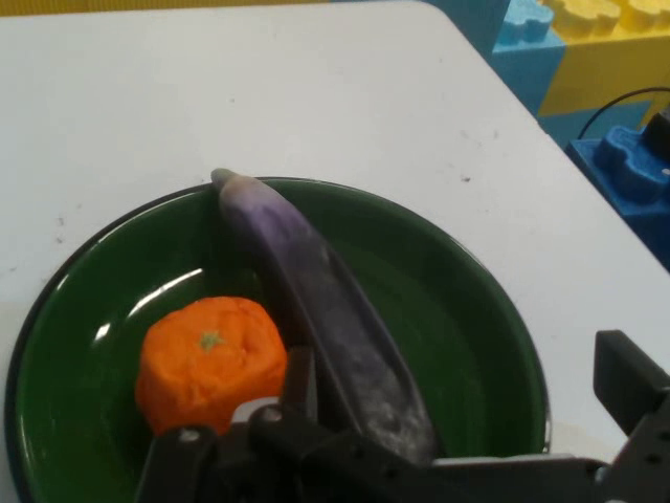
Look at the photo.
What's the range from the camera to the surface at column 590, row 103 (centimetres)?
The surface at column 590, row 103 sits about 122.8 cm away.
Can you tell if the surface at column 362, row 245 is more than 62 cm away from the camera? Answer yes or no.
no
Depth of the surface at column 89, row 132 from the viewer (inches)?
Roughly 15.4 in from the viewpoint.
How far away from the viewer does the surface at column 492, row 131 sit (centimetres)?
About 45.6 cm from the camera.
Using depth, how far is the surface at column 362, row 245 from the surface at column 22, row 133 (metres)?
Approximately 0.216 m.
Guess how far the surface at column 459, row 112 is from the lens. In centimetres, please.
It's roughly 46.6 cm from the lens.
